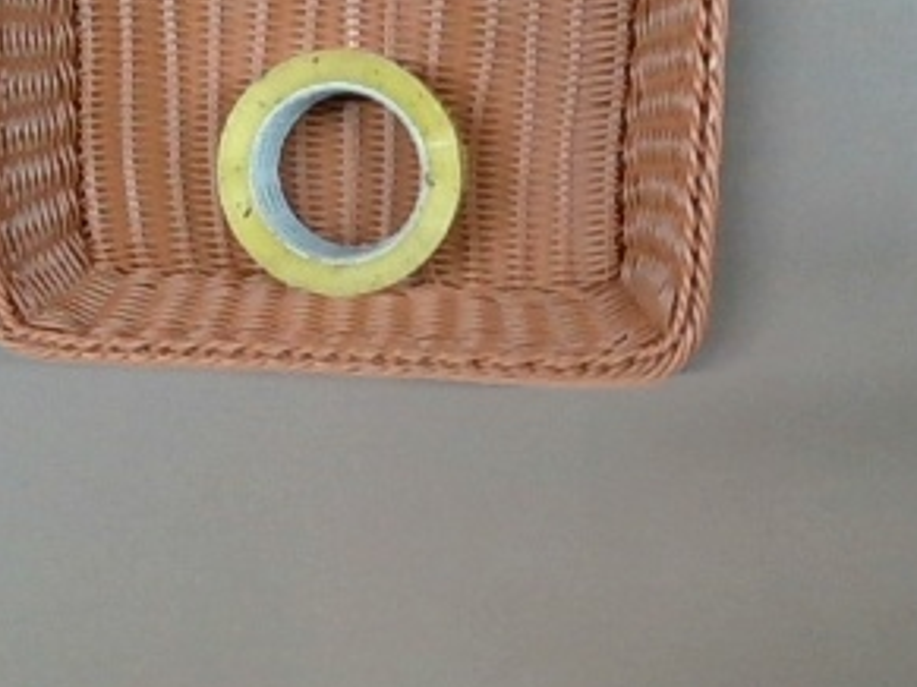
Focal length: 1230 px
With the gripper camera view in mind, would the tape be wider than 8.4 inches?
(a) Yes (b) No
b
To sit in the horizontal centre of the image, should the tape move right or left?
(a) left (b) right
b
